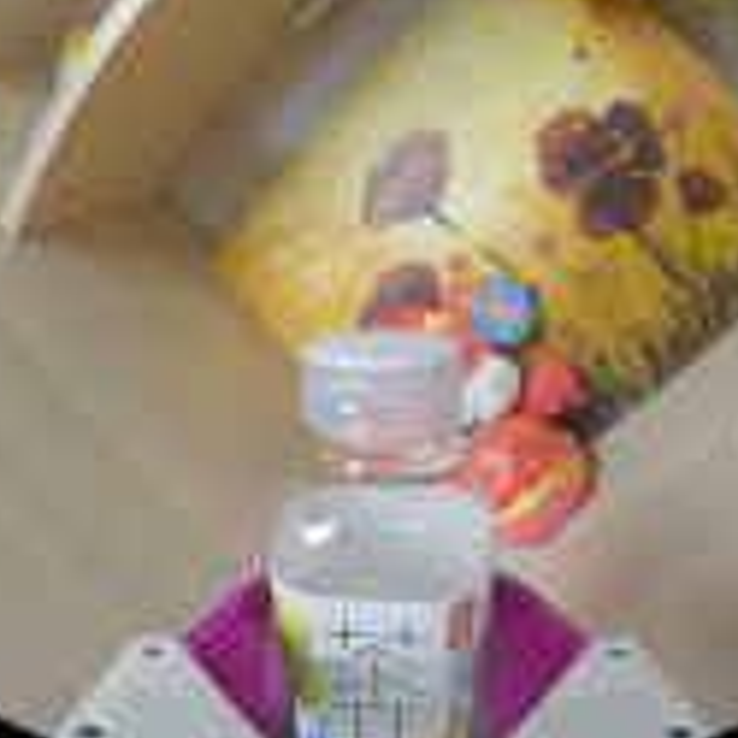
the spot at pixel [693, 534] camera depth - 28 centimetres.
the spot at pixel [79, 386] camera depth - 32 centimetres.
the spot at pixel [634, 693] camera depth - 7 centimetres.
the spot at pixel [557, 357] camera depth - 44 centimetres.
